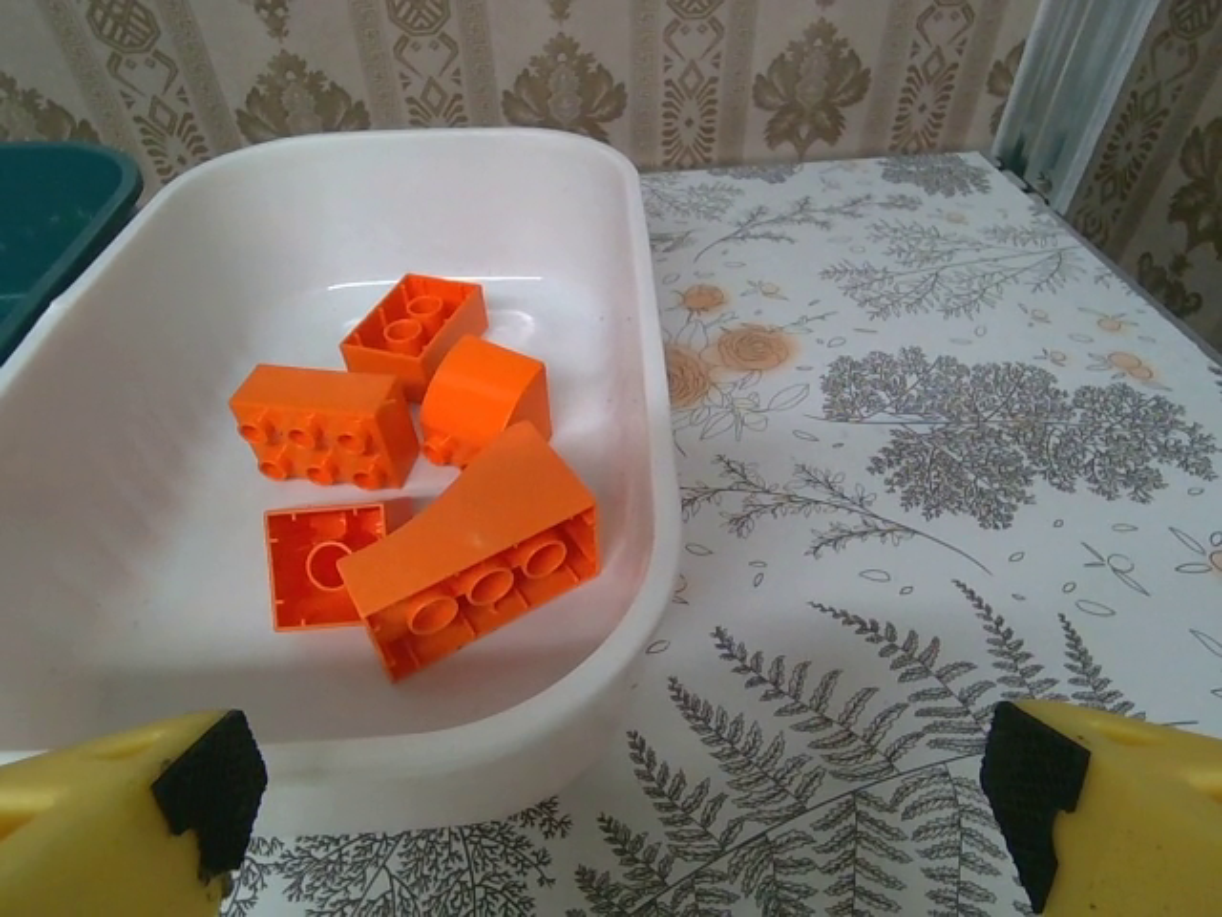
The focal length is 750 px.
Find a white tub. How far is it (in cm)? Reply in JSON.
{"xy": [134, 491], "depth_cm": 21.9}
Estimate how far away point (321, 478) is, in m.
0.235
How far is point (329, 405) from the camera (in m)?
0.219
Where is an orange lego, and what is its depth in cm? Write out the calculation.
Position in the image: (506, 539)
Opposite edges: (357, 606), (582, 485)
Size in the image = √((582 − 357)² + (606 − 485)²) = 255 px
Real size ≈ 6.2 cm
Distance = focal length × real size ÷ size in the image = 750 × 6.2 ÷ 255 = 18.2 cm
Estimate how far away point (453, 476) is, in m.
0.241
